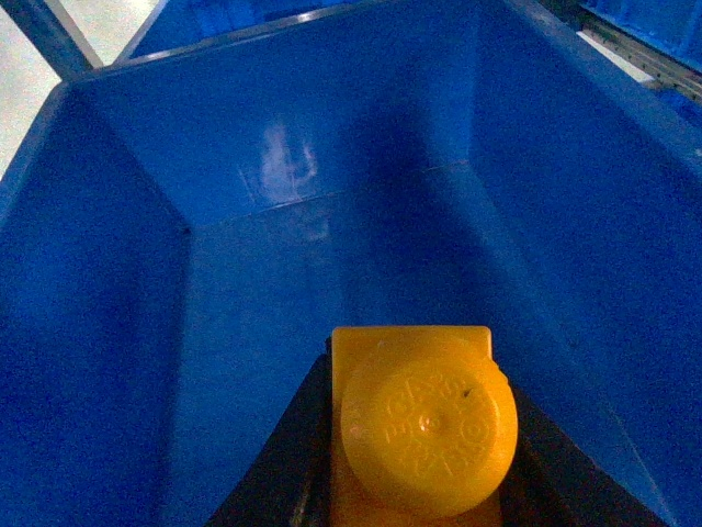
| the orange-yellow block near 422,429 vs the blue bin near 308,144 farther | the blue bin |
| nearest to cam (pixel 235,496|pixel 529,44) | pixel 235,496 |
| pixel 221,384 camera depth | 13.7 inches |
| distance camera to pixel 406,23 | 13.9 inches |
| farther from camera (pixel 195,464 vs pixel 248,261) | pixel 248,261 |
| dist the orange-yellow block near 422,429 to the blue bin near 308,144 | 15.2 inches |
